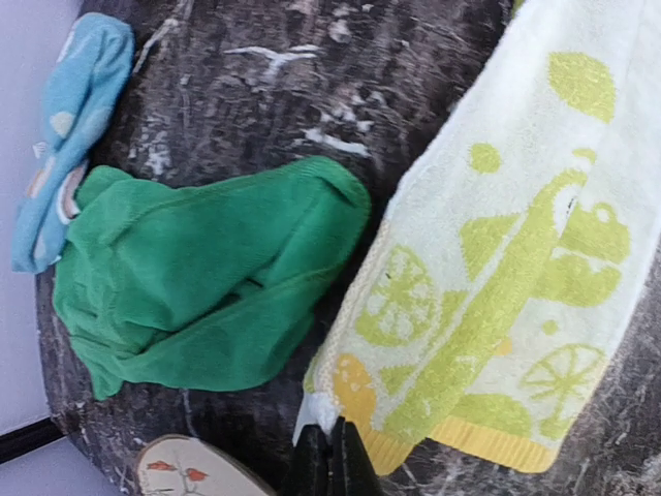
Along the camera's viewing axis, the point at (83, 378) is 13 in out.
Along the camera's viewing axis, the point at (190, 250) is 8 in out.
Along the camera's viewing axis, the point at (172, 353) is 8 in out.
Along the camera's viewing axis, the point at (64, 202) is 10 in out.
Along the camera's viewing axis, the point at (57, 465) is 14 in out.
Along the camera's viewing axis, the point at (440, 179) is 5 in out.
